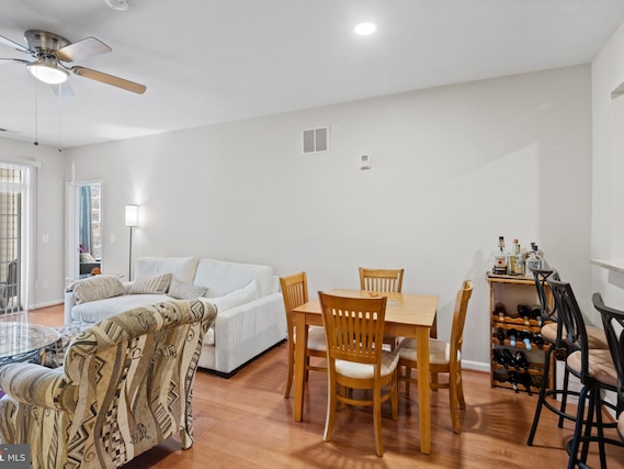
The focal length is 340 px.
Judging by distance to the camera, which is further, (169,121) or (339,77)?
(169,121)

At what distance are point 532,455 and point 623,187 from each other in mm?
1958

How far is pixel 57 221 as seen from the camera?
589 cm

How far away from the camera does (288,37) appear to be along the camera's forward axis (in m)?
2.54

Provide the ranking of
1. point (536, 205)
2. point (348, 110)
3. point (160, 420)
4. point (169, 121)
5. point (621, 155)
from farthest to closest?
point (169, 121) → point (348, 110) → point (536, 205) → point (621, 155) → point (160, 420)

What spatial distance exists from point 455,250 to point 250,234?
2.44 metres

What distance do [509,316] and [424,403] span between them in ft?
4.57

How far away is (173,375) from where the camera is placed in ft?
6.58

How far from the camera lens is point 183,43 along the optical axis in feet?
8.51

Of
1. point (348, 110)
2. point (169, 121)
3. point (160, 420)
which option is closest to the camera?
point (160, 420)

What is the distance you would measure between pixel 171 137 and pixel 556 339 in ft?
16.4

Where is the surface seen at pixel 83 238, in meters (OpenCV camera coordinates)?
(-4.86, 0.09, 7.24)

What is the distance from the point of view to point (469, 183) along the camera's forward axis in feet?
11.0

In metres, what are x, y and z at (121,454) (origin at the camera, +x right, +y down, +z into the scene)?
(-0.99, 1.13, 1.76)

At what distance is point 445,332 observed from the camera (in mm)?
3502

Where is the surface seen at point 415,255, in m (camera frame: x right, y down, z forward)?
(1.06, 0.21, 3.56)

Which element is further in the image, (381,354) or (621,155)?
(621,155)

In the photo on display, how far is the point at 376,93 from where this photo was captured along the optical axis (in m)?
3.62

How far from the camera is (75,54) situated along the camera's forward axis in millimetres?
2250

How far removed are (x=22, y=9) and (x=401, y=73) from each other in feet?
9.29

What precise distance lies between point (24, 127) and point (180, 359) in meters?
4.78

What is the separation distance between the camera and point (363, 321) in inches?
80.7
